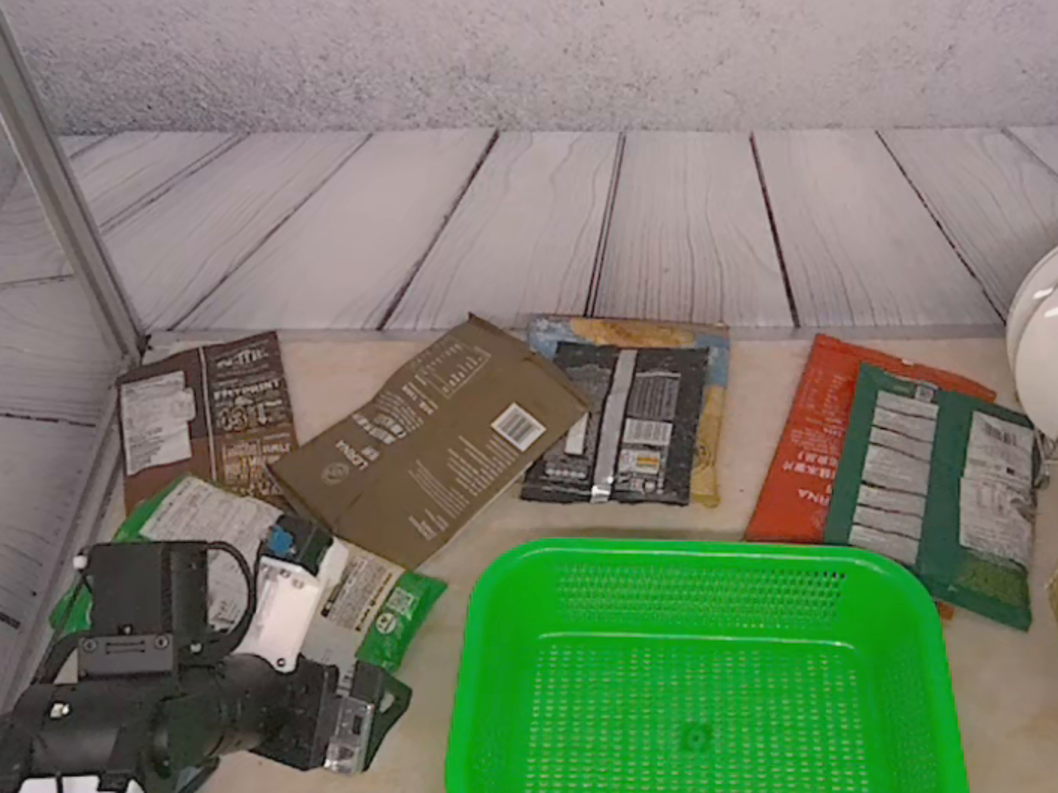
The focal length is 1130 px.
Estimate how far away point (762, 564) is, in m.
0.94
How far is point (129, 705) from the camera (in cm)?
54.1
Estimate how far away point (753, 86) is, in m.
1.04
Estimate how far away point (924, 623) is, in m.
0.90
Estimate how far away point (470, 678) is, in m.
0.87
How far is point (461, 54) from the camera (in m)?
1.02
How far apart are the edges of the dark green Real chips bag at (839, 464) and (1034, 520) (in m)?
0.19
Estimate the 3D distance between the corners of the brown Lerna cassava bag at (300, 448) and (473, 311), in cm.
23.0
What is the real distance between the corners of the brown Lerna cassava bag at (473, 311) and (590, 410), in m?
0.19
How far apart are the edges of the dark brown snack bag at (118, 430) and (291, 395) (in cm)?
17.2
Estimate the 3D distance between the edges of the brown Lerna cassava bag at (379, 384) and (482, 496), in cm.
16.5
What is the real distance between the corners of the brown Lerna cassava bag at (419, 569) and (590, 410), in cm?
22.4
